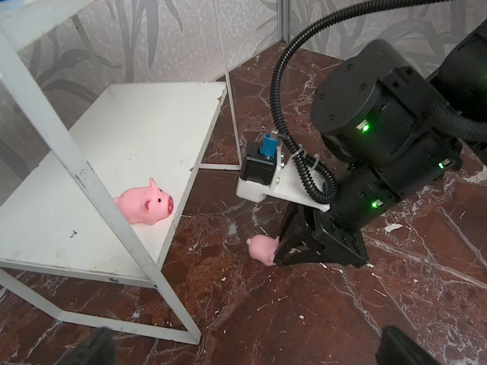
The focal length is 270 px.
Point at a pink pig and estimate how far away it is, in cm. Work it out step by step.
Location: (144, 203)
Opposite edges: (135, 187), (156, 221)
Size in pixels = √((156 − 135)² + (221 − 187)²) = 40 px
Physical size ≈ 3.4 cm
Distance = focal length × physical size ÷ size in pixels = 270 × 3.4 ÷ 40 = 22.9 cm
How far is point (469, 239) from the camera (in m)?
0.38
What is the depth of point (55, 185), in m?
0.30
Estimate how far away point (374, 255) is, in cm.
38.3
